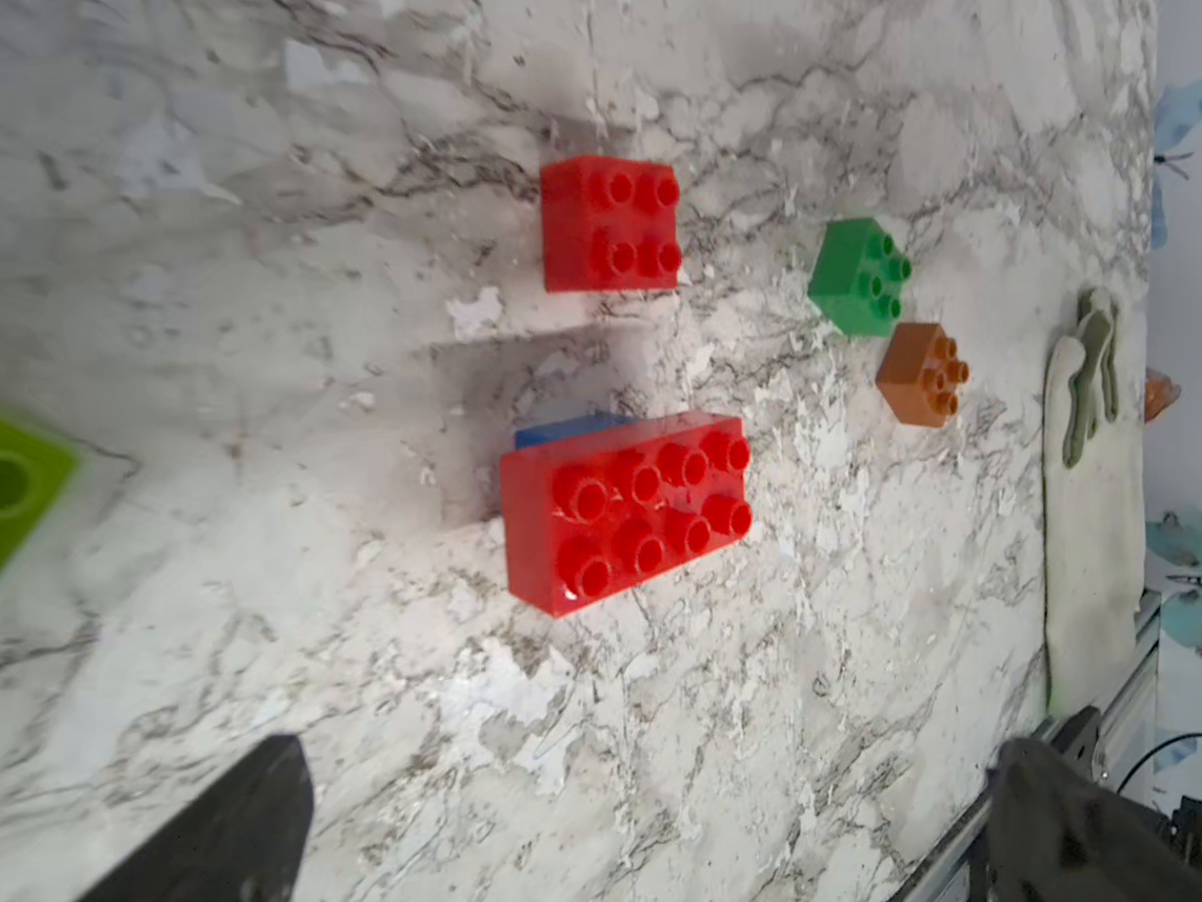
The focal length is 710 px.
<question>How far should the jaws open to grab the green square brick at pixel (863,269)?</question>
<answer>around 1.4 in</answer>
<question>Along the viewing direction, how far away is the green square brick at pixel (863,269)?</question>
<answer>around 10.4 in</answer>
